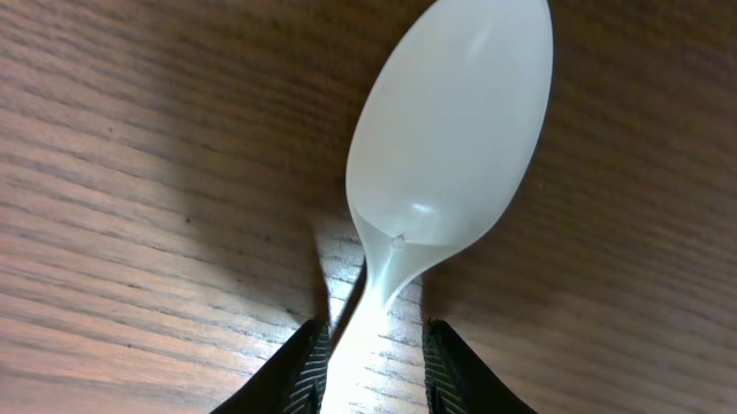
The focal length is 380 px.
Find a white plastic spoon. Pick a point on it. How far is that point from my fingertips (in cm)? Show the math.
Where the fingertips would meet: pixel (367, 340), depth ≈ 9.5 cm
White plastic spoon: pixel (446, 133), depth ≈ 7.8 cm
Forward = object depth - fingertip depth = 7.8 - 9.5 = -1.7 cm
Right of the fingertips ≈ 1.7 cm
Down from the fingertips ≈ -4.9 cm
Straight-line distance = √(forward² + right² + down²) = √((-1.7)² + 1.7² + (-4.9)²) = 5.5 cm
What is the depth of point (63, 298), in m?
0.09
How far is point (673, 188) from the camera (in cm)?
9.0
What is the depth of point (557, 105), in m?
0.08
